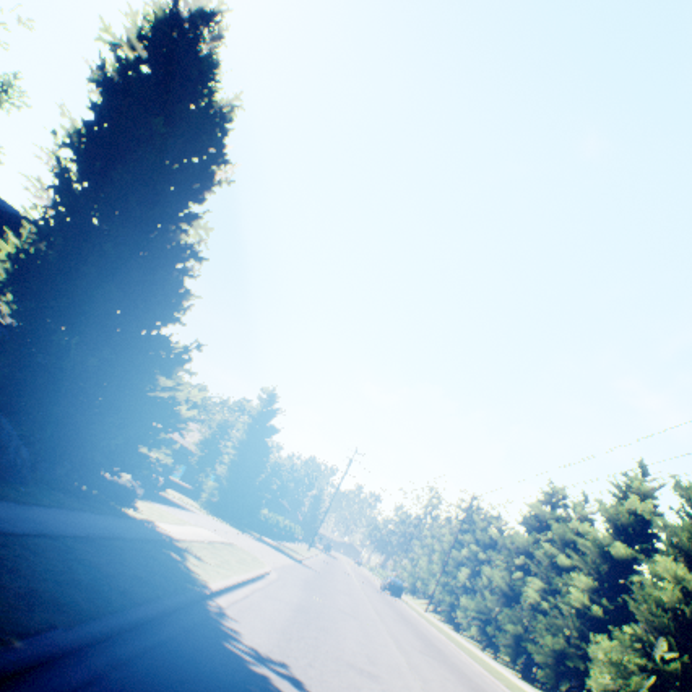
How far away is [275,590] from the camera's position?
13348mm

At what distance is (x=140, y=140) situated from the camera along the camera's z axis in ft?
47.1

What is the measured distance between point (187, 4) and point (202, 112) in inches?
197

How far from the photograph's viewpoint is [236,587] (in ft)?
35.7

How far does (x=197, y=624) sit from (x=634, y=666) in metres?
17.3

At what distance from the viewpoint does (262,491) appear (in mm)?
36216

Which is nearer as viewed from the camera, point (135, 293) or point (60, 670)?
point (60, 670)

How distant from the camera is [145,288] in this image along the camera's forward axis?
13929 mm

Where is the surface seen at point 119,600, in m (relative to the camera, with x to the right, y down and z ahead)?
(-2.62, 2.94, 5.60)

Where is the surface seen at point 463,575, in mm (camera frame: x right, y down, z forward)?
(10040, 19807, 42778)

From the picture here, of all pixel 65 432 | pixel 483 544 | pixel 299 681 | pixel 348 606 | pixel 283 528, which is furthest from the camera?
pixel 283 528

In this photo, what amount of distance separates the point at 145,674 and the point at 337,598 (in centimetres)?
1635

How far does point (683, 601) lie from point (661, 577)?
1.05 m

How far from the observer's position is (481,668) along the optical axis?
1928 centimetres

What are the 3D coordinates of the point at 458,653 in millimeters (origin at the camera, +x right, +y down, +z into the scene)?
(5089, 13959, 22159)

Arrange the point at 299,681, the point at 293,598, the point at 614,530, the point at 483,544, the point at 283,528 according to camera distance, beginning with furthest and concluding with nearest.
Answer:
the point at 283,528 → the point at 483,544 → the point at 614,530 → the point at 293,598 → the point at 299,681

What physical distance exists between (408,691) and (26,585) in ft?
23.9

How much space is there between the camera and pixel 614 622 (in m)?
22.5

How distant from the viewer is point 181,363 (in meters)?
13.6

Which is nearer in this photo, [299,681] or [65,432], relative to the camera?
[299,681]

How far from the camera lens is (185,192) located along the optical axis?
52.2 ft

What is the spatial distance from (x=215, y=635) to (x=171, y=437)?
830 inches

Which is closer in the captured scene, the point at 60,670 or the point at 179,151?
the point at 60,670
